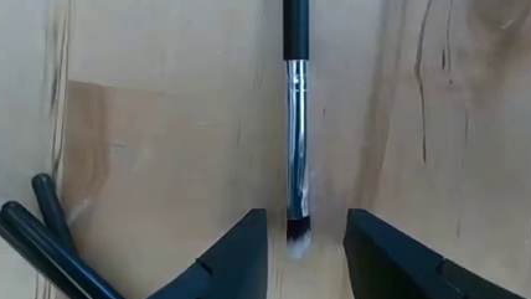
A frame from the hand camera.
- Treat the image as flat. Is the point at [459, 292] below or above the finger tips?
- In the image, the point at [459, 292] is below the finger tips.
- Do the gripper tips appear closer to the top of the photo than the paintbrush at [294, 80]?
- No.
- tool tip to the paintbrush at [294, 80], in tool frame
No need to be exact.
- Relative to the jaws and in their own frame, the paintbrush at [294, 80] is 1 centimeter to the left, 4 centimeters up and 1 centimeter forward.
